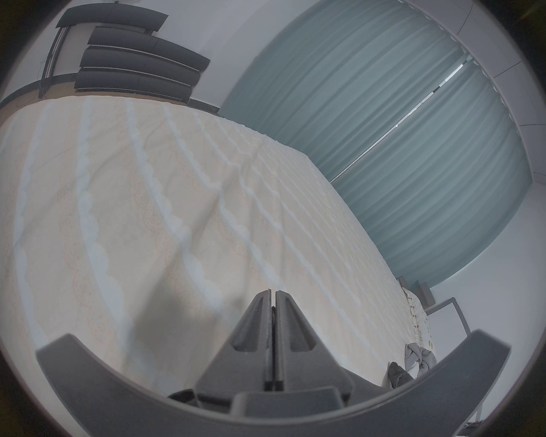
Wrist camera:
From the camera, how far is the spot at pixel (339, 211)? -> 67.5 centimetres
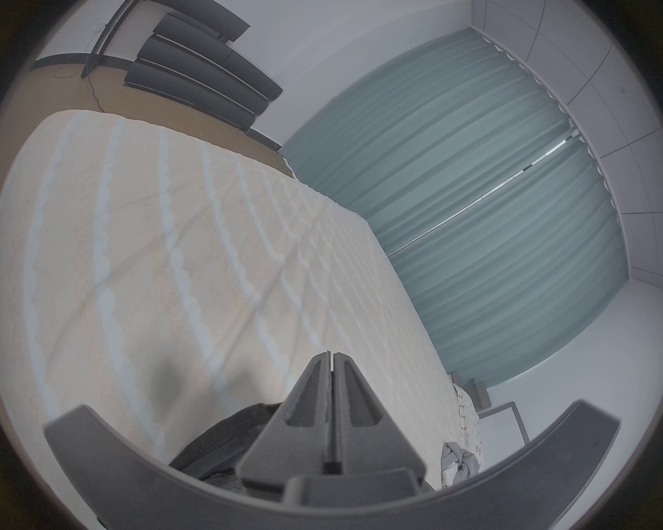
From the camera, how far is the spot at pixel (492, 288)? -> 115.9 centimetres
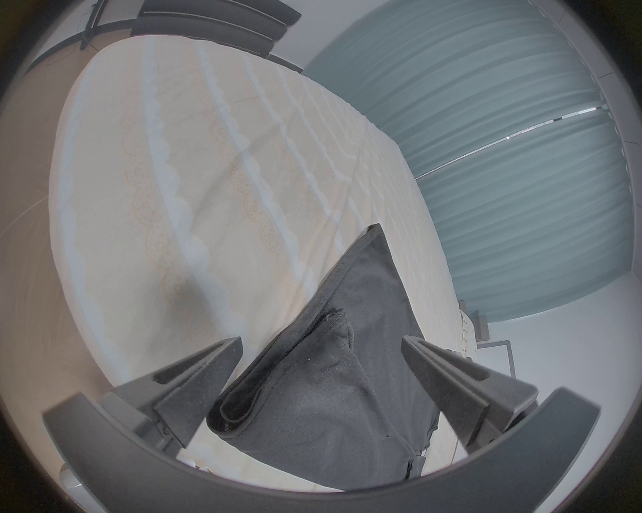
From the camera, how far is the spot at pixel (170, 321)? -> 7.6 centimetres
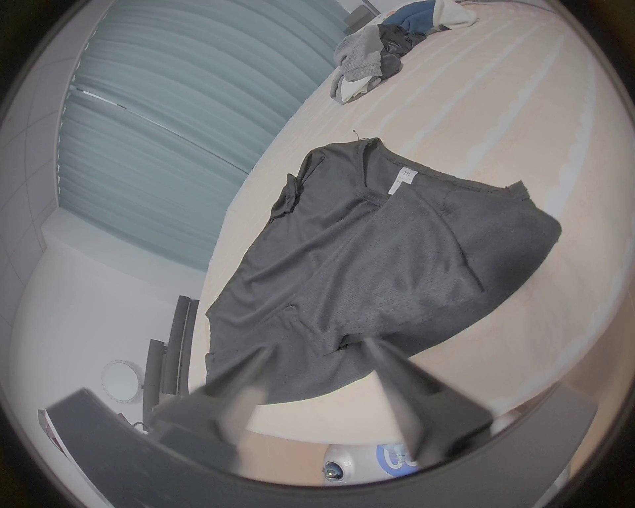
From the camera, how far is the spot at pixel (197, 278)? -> 216.7 centimetres
